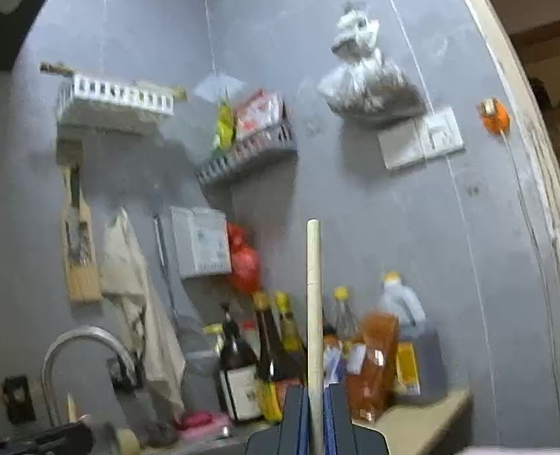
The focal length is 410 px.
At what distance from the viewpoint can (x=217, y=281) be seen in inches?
39.14

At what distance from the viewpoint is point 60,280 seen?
2.280 ft

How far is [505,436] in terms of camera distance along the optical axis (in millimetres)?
617

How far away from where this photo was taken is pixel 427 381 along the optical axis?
654 millimetres

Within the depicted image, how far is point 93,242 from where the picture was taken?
2.514ft

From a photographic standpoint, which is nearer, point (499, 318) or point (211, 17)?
point (499, 318)

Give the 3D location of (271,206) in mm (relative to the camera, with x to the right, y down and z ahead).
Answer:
(-22, -54, 1026)

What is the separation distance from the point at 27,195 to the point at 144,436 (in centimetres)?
53.9

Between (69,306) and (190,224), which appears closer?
(69,306)

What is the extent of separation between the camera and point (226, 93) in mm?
1156

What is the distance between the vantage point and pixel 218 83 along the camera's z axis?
1.182 m

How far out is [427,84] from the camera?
2.519ft

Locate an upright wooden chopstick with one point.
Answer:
(313, 300)

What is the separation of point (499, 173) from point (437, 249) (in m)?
0.194

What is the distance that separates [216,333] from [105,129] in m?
0.544

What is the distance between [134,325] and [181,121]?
0.571 meters

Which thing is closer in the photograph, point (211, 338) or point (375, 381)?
point (375, 381)

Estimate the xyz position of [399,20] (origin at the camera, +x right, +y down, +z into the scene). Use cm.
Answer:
(25.7, -48.3, 80.8)
